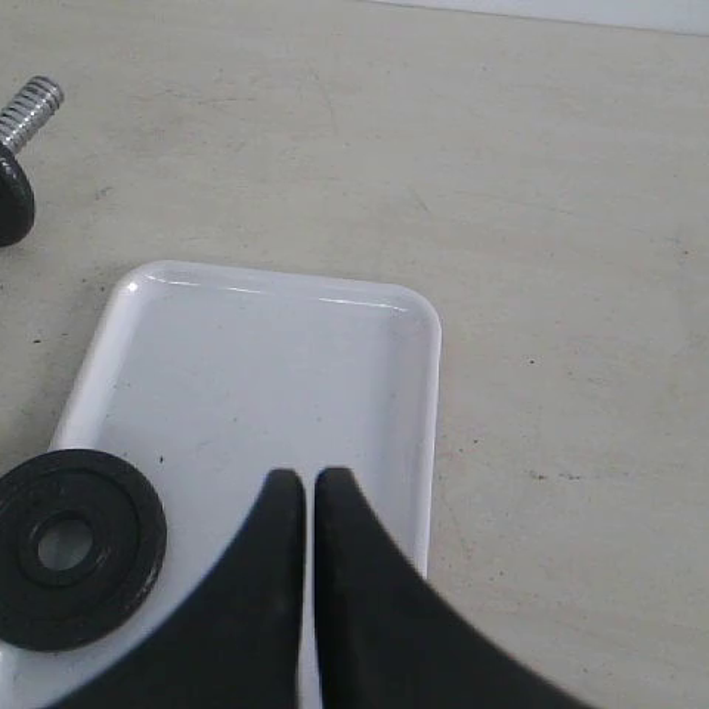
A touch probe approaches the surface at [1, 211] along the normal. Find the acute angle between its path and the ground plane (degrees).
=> 5°
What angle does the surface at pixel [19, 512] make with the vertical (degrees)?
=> 79°
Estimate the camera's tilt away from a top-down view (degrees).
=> 31°
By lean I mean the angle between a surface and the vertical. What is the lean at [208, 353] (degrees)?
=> 89°
